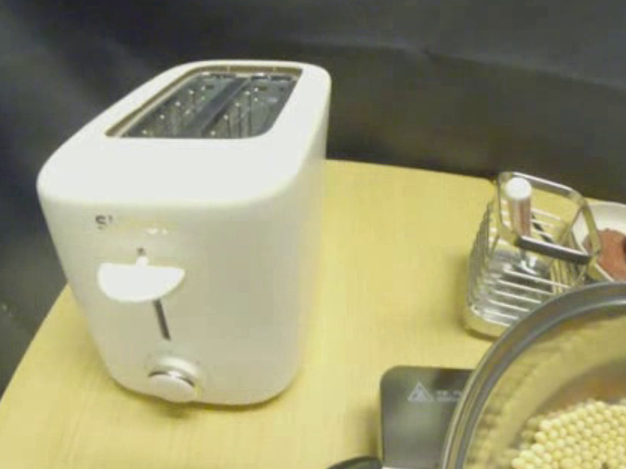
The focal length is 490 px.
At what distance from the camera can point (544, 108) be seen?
50.8cm

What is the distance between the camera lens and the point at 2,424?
0.249 metres

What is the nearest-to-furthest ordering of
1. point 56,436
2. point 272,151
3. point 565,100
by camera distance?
1. point 272,151
2. point 56,436
3. point 565,100

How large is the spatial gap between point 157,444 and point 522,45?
54.2cm

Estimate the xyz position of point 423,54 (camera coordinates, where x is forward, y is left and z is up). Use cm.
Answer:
(48.3, -11.3, 22.8)

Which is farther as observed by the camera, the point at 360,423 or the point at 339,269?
the point at 339,269

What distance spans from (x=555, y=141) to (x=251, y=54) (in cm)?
37.8

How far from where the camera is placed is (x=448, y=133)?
0.550m

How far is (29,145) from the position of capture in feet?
1.851

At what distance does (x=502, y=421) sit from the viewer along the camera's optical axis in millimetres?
183

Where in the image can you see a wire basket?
(526,253)

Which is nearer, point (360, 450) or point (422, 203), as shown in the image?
point (360, 450)

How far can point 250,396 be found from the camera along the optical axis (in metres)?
0.267

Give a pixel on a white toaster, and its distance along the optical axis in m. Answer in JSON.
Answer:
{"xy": [190, 230], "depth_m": 0.192}

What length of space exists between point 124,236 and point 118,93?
416 millimetres

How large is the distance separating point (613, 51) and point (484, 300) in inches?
15.38

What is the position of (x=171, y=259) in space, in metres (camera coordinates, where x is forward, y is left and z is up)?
(0.202, 0.062, -0.011)

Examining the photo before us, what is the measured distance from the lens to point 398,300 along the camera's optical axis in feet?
1.231

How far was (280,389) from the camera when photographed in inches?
10.85
